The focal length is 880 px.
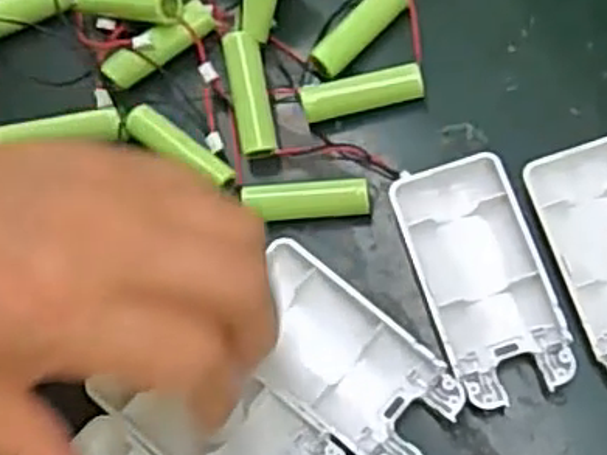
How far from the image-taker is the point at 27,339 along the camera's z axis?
25.3cm

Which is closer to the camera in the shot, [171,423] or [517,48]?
[171,423]

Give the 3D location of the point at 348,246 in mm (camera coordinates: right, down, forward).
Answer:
(18, 8, 353)

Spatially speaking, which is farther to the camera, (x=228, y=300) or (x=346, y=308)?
(x=346, y=308)

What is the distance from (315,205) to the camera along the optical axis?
1.152ft

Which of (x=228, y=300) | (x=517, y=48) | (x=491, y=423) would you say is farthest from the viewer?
(x=517, y=48)

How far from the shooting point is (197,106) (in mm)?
377

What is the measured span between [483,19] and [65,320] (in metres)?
0.223

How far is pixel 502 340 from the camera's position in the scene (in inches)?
12.80

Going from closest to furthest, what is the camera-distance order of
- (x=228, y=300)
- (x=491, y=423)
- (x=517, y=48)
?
(x=228, y=300) < (x=491, y=423) < (x=517, y=48)

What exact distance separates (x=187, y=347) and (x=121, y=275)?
0.089ft

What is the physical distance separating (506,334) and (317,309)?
73 millimetres

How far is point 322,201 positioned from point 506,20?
0.378 ft

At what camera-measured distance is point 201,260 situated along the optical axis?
0.271 meters

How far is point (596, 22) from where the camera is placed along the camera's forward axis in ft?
1.215

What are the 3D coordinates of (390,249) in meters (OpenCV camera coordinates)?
(0.035, 0.009, 0.351)

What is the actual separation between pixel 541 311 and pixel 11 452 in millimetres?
184

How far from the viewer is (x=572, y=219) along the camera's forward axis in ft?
1.110

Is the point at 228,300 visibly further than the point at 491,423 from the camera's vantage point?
No

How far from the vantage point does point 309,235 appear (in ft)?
1.177

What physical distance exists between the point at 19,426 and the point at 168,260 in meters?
0.065

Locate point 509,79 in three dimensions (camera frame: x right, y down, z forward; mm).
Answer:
(87, -62, 367)

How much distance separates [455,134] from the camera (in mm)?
361
